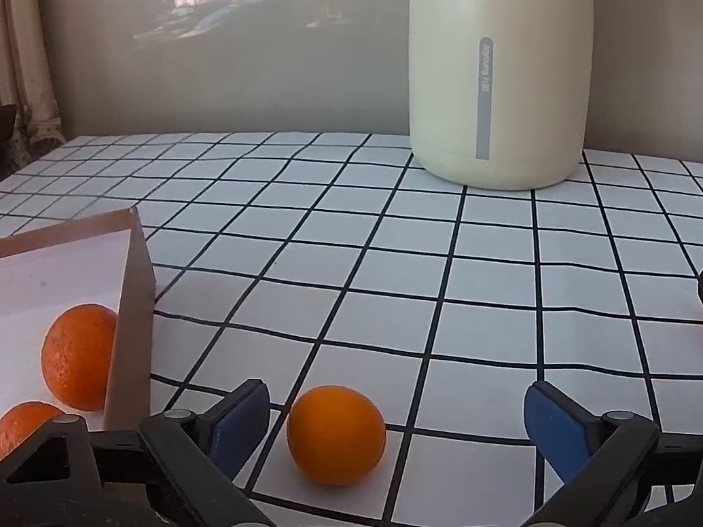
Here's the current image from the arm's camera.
Along the viewing direction, how far away is the tall cream thermos jug? Answer: Looks like 278 millimetres.
how wide would u say the round orange is Answer: 31 millimetres wide.
How far into the scene is the round orange, counting from the camera? Answer: Its depth is about 142 millimetres.
